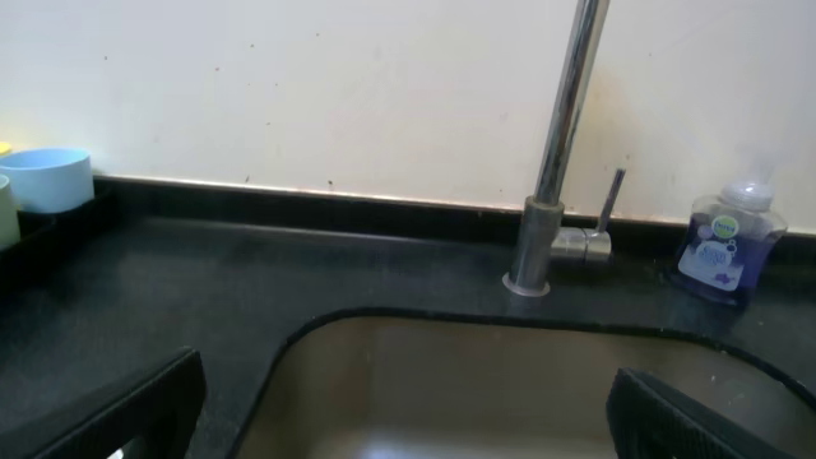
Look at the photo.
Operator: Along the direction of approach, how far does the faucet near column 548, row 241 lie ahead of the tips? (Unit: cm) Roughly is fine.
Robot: 27 centimetres
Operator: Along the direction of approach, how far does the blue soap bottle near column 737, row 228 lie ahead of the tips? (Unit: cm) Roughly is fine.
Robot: 28 centimetres
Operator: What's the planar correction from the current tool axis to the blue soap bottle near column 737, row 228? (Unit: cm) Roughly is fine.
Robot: Right by 31 centimetres, then down by 11 centimetres
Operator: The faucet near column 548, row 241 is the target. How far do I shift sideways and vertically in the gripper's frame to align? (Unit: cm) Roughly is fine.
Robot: Right by 13 centimetres, then down by 11 centimetres
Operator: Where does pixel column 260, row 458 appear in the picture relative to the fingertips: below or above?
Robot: Below
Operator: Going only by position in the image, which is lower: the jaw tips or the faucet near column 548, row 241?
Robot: The jaw tips
